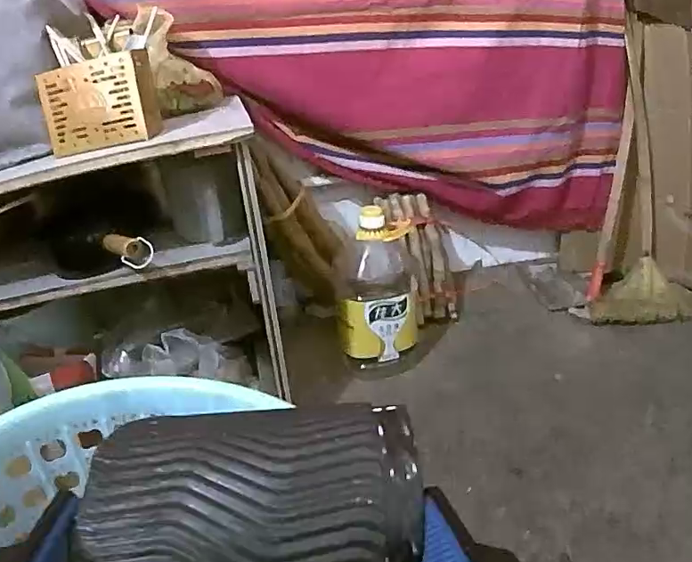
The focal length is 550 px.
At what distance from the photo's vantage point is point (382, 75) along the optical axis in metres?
1.07

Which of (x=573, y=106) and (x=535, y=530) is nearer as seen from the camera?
(x=535, y=530)

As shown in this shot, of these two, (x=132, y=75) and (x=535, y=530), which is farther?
(x=535, y=530)

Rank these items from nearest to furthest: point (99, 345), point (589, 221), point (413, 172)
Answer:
point (99, 345)
point (413, 172)
point (589, 221)

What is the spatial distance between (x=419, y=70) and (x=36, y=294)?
849mm

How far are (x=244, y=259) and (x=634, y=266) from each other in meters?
1.01

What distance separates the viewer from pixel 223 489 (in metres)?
0.10

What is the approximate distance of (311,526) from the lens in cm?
9.7

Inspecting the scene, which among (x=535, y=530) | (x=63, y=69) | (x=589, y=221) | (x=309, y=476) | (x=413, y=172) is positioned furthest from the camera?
(x=589, y=221)

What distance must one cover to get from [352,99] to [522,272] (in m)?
0.70

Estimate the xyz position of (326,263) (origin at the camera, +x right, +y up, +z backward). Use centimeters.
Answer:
(-3.9, 3.6, -111.7)

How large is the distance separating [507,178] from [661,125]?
492 millimetres

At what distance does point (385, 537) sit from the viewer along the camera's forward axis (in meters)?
0.10

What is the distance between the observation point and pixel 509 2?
1.06 metres

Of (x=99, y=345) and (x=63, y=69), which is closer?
(x=63, y=69)

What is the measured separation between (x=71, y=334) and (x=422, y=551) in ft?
3.40

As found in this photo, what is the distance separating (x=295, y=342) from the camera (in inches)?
46.76

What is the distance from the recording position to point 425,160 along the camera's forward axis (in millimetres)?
1182

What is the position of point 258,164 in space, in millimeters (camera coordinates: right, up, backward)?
(-149, 208, -951)

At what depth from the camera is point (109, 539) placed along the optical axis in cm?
9.2

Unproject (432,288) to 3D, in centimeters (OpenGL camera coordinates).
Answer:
(19.6, -1.4, -123.6)

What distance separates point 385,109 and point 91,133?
61.9 centimetres

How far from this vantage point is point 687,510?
73.8 cm
